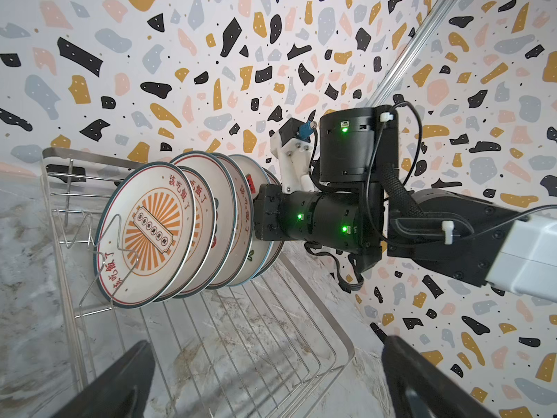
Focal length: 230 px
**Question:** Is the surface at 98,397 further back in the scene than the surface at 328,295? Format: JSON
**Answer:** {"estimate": false}

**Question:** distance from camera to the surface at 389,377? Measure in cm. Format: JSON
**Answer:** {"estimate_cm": 9.0}

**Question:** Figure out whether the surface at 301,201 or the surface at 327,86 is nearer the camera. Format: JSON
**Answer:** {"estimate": "surface at 301,201"}

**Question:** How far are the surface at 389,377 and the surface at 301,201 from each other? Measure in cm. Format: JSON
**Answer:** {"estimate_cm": 19.2}

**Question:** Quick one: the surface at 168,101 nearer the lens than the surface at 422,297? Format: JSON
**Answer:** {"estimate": true}

